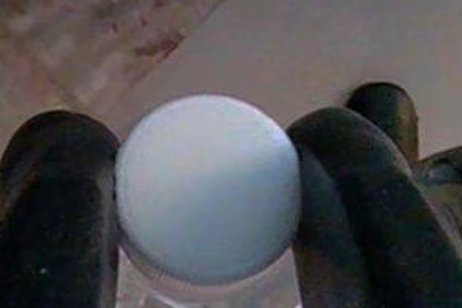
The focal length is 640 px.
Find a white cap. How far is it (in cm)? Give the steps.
Location: (207, 169)
Edge pixels: (207, 95), (207, 283)
Size in the image = 283 - 95 = 188 px
Actual size: about 2.7 cm
Depth = focal length * actual size / size in the image = 640 * 2.7 / 188 = 9.2 cm
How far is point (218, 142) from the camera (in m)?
0.09
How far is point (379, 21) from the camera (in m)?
0.64
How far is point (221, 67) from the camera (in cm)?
67.5
